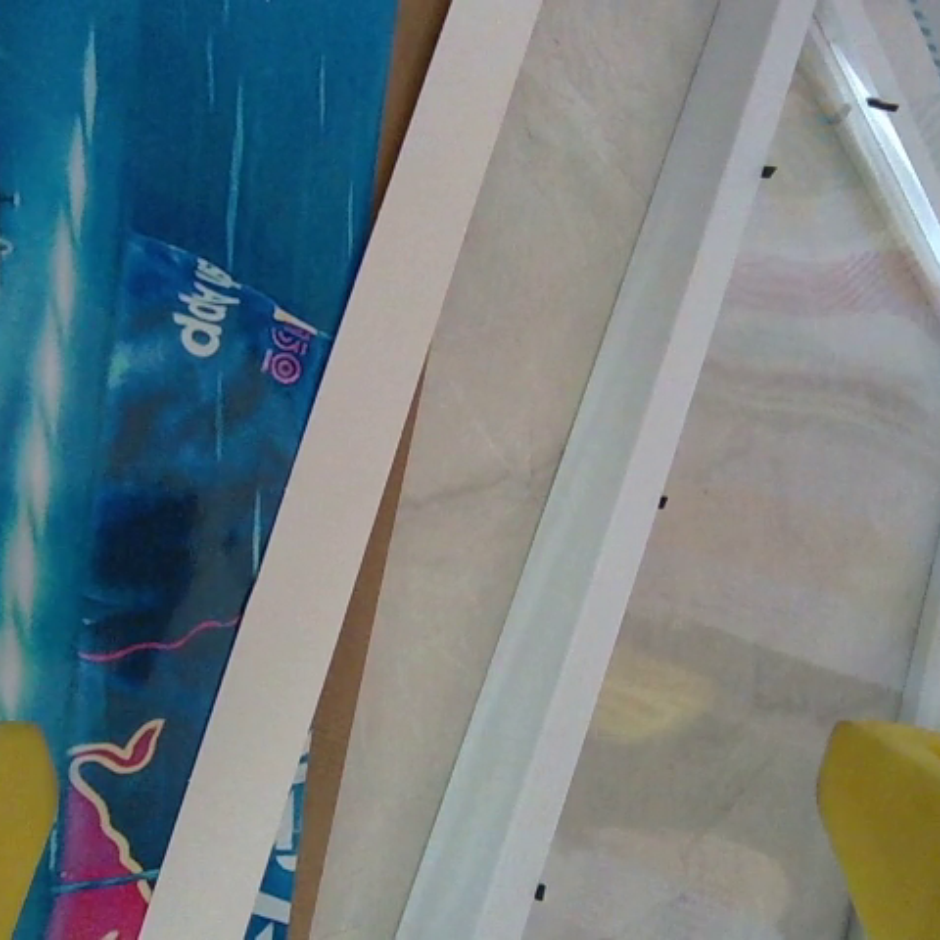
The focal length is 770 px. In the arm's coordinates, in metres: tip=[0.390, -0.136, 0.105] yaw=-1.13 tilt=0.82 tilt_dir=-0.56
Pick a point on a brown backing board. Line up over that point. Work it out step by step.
Brown backing board: pixel (347, 676)
Spot straight below the gripper: (158, 635)
Error right in the picture ≈ 0.047 m
Error up in the picture ≈ -0.019 m
Picture right, in the arm's axes = (cos(yaw), sin(yaw)) = (cos(-1.13), sin(-1.13)) = (0.427, -0.904)
Picture up, in the arm's axes = (-sin(yaw), cos(yaw)) = (0.904, 0.427)
Move = error right * picture right + error up * picture up = 0.047 * (0.427, -0.904) + (-0.019) * (0.904, 0.427) = (0.003, -0.051) m
Target = tip + move = (0.390, -0.136) + (0.003, -0.051) = (0.393, -0.187) m
Distance to move = sqrt(0.003^2 + (-0.051)^2) = 0.051 m
Lined up to begin with (within 0.02 m)? 0.051 >= 0.02, so no
